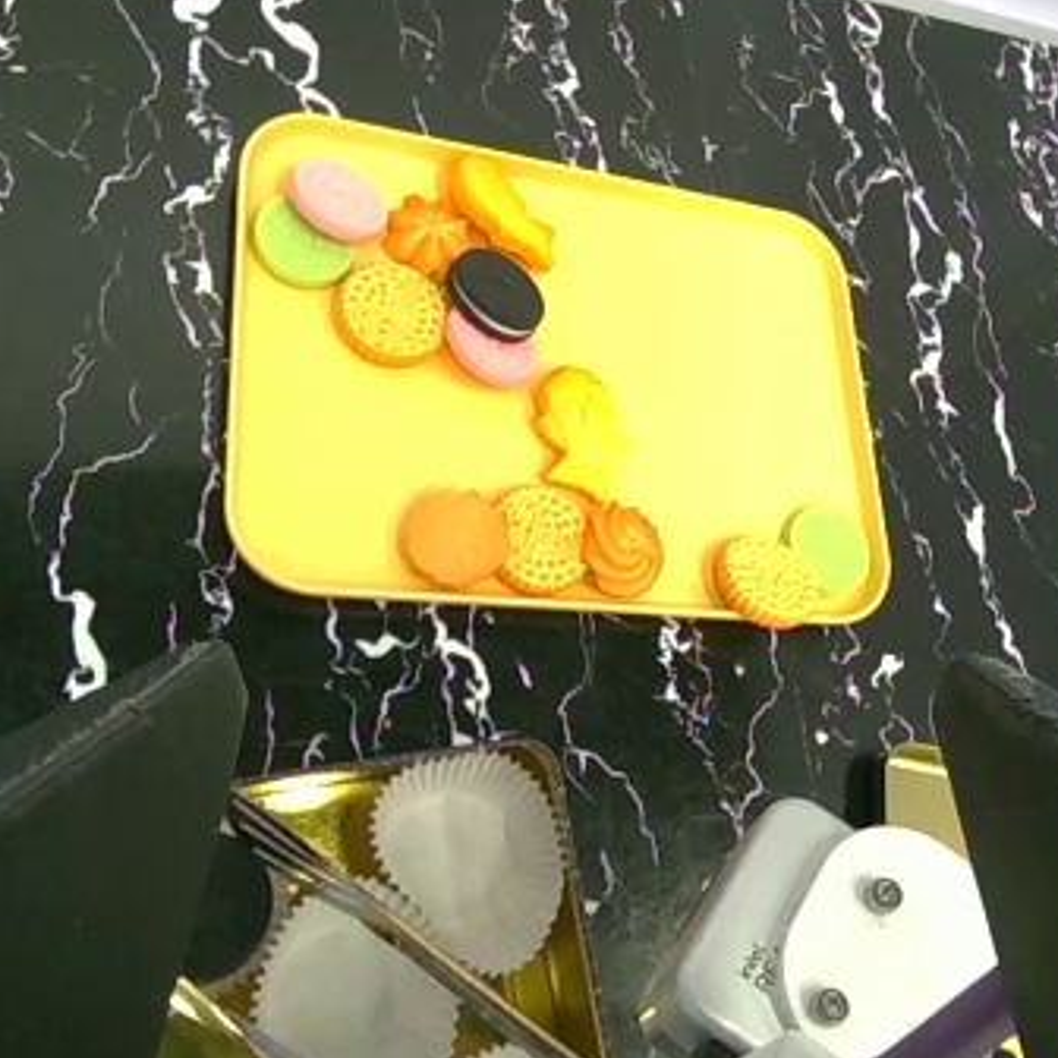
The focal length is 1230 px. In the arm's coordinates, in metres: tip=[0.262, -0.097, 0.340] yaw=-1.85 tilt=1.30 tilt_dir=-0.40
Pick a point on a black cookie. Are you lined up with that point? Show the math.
Black cookie: pixel (492, 291)
Where the gripper would land, going straight down: (214, 917)
Offset right in the image ~ 0.080 m
Offset up in the image ~ 0.263 m
Image right, in the arm's axes = (cos(yaw), sin(yaw)) = (cos(-1.85), sin(-1.85)) = (-0.276, -0.961)
Image up, in the arm's axes = (-sin(yaw), cos(yaw)) = (0.961, -0.276)
Move = offset right * image right + offset up * image up = 0.080 * (-0.276, -0.961) + 0.263 * (0.961, -0.276) = (0.231, -0.149) m
Goal = tip + move = (0.262, -0.097) + (0.231, -0.149) = (0.493, -0.246) m
Length of the move = sqrt(0.231**2 + (-0.149)**2) = 0.275 m
Lined up (within 0.02 m)? 0.275 >= 0.02, so no
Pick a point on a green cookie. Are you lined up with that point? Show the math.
Green cookie: pixel (297, 253)
Where the gripper would land, going straight down: (214, 917)
Offset right in the image ~ -0.004 m
Offset up in the image ~ 0.266 m
Image right, in the arm's axes = (cos(yaw), sin(yaw)) = (cos(-1.85), sin(-1.85)) = (-0.276, -0.961)
Image up, in the arm's axes = (-sin(yaw), cos(yaw)) = (0.961, -0.276)
Move = offset right * image right + offset up * image up = -0.004 * (-0.276, -0.961) + 0.266 * (0.961, -0.276) = (0.257, -0.070) m
Goal = tip + move = (0.262, -0.097) + (0.257, -0.070) = (0.519, -0.167) m
Length of the move = sqrt(0.257**2 + (-0.070)**2) = 0.266 m
Lined up (within 0.02 m)? 0.266 >= 0.02, so no
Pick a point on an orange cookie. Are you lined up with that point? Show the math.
Orange cookie: pixel (388, 307)
Where the gripper would land, going straight down: (214, 917)
Offset right in the image ~ 0.037 m
Offset up in the image ~ 0.249 m
Image right, in the arm's axes = (cos(yaw), sin(yaw)) = (cos(-1.85), sin(-1.85)) = (-0.276, -0.961)
Image up, in the arm's axes = (-sin(yaw), cos(yaw)) = (0.961, -0.276)
Move = offset right * image right + offset up * image up = 0.037 * (-0.276, -0.961) + 0.249 * (0.961, -0.276) = (0.229, -0.104) m
Goal = tip + move = (0.262, -0.097) + (0.229, -0.104) = (0.491, -0.201) m
Length of the move = sqrt(0.229**2 + (-0.104)**2) = 0.252 m
Lined up (within 0.02 m)? 0.252 >= 0.02, so no
